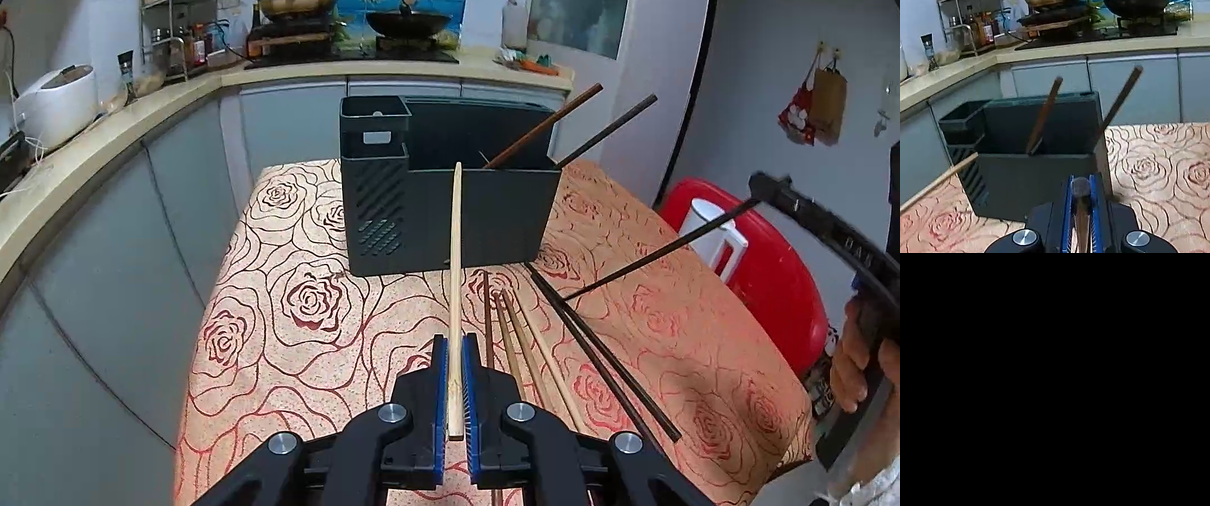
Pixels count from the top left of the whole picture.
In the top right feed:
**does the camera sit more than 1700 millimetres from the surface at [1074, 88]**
no

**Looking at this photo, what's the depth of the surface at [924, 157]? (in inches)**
About 37.3 inches.

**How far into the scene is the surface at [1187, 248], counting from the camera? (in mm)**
It's 289 millimetres away.

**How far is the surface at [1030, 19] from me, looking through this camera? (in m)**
The camera is 1.320 metres from the surface at [1030, 19].

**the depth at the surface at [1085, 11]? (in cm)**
It's 142.5 centimetres away.

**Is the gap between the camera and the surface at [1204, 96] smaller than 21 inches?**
no

